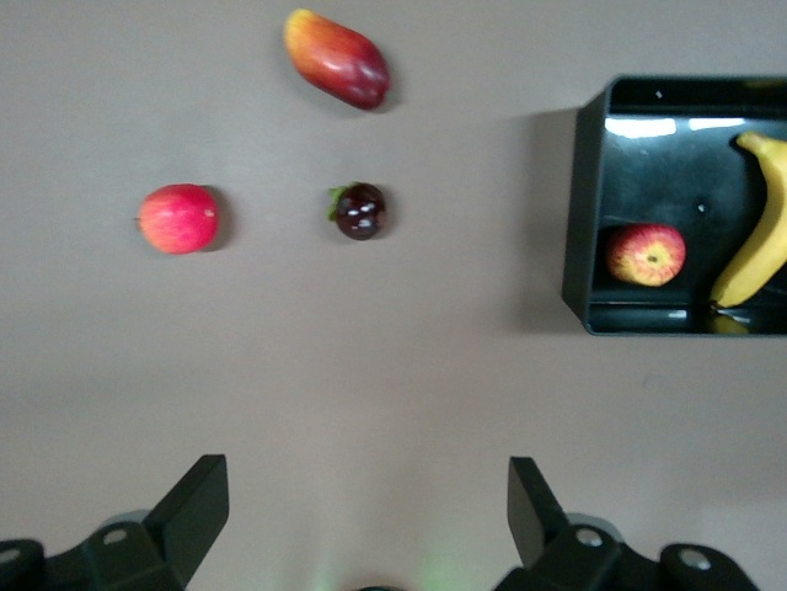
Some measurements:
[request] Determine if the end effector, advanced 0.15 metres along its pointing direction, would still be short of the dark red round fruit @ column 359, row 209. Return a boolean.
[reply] true
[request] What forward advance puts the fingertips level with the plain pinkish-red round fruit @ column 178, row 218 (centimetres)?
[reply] 34.0 centimetres
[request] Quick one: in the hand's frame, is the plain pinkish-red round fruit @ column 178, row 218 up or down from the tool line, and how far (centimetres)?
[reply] up: 11.8 centimetres
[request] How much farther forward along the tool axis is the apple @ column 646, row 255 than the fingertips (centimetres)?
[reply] 33.4 centimetres
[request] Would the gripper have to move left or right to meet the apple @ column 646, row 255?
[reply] right
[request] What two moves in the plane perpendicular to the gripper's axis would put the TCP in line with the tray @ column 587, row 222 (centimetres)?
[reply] right: 19.8 centimetres, then up: 11.3 centimetres
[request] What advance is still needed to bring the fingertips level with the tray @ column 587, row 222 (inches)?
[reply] 12.5 inches
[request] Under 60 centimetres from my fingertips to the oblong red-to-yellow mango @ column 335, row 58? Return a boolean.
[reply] true
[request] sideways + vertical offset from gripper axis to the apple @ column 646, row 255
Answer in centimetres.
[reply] right: 26.6 centimetres, then up: 8.0 centimetres
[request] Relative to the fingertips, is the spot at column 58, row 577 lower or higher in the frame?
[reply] lower
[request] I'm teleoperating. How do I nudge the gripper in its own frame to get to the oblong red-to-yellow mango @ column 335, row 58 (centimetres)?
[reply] left: 5.1 centimetres, then up: 27.0 centimetres, then forward: 32.1 centimetres
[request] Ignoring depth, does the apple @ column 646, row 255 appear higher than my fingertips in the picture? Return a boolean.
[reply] true
